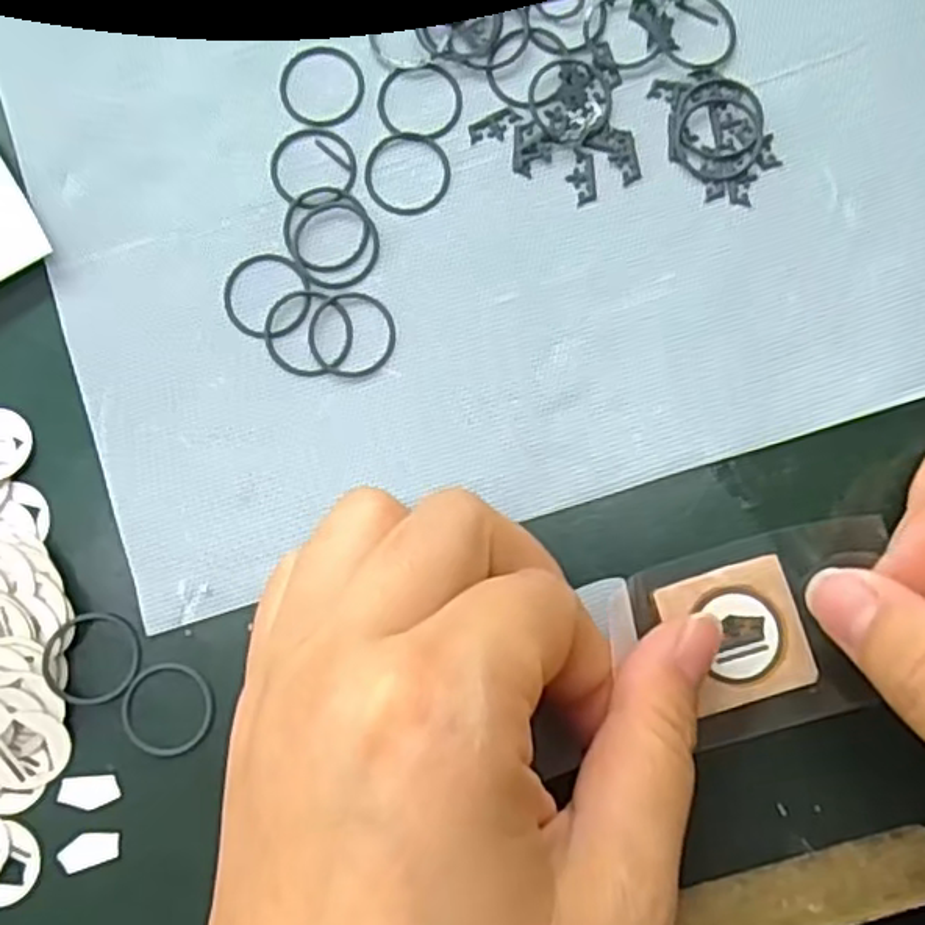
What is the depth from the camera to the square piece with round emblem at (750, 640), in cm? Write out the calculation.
Edge pixels: (714, 569), (757, 701)
Actual size parallel to the image plane: about 3.1 cm
Apparent size = sqrt((757 - 714)^2 + (701 - 569)^2) = 139 px
Focal length: about 880 px
Depth = focal length * actual size / apparent size = 880 * 3.1 / 139 = 19.6 cm
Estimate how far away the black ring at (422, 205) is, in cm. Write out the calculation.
Edge pixels: (363, 174), (451, 174)
Actual size parallel to the image plane: about 2.1 cm
Apparent size = 451 - 363 = 88 px
Depth = focal length * actual size / apparent size = 880 * 2.1 / 88 = 21.0 cm
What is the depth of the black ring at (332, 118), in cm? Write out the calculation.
Edge pixels: (279, 87), (364, 87)
Actual size parallel to the image plane: about 2.1 cm
Apparent size = 364 - 279 = 85 px
Depth = focal length * actual size / apparent size = 880 * 2.1 / 85 = 21.7 cm
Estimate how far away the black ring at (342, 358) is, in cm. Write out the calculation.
Edge pixels: (307, 335), (396, 335)
Actual size parallel to the image plane: about 2.1 cm
Apparent size = 396 - 307 = 89 px
Depth = focal length * actual size / apparent size = 880 * 2.1 / 89 = 20.8 cm
